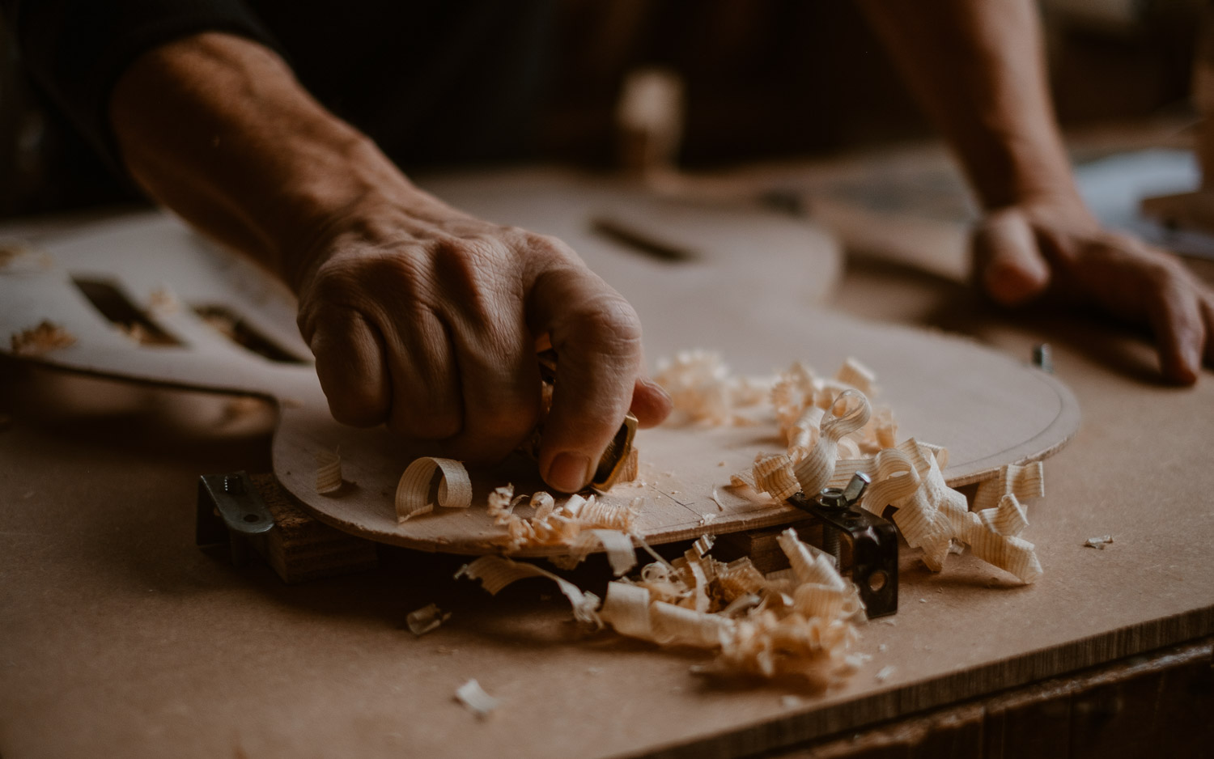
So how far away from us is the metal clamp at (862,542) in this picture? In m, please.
About 0.539 m
